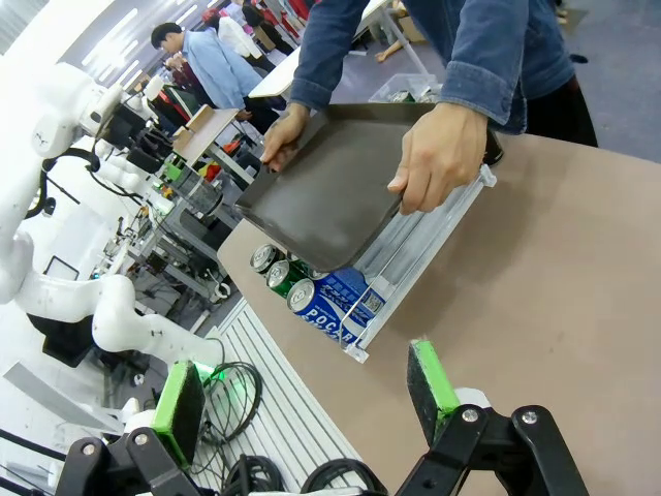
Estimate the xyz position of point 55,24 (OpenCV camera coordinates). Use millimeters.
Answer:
(-3044, -2562, 2732)

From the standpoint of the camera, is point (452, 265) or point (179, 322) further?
point (179, 322)

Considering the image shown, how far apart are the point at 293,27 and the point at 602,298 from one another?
18.015 feet

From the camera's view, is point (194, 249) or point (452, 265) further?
point (194, 249)

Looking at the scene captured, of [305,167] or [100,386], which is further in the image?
[100,386]

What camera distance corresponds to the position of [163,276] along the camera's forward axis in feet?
10.108

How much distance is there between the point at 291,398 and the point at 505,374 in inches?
20.98

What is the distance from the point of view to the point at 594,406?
1.045ft

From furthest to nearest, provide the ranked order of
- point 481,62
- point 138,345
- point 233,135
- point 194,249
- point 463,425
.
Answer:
point 233,135 → point 194,249 → point 138,345 → point 481,62 → point 463,425

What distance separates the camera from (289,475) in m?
0.690

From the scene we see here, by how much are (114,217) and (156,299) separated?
37.52 inches

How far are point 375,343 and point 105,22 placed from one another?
5.058m

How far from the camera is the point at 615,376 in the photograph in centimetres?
31.9

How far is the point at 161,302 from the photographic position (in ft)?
10.982

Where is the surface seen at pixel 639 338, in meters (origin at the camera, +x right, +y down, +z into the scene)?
(0.353, 0.094, 0.319)

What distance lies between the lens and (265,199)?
733mm

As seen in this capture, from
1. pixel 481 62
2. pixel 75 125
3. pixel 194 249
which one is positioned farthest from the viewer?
pixel 194 249

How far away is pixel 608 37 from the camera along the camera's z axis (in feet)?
5.661

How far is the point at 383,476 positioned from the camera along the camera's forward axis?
1.417ft

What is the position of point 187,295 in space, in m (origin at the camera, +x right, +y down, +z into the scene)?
(-1.332, 0.355, 3.313)

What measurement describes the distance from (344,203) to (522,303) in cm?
29.1

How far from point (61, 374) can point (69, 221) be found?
5.111 feet

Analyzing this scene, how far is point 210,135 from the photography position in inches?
92.98
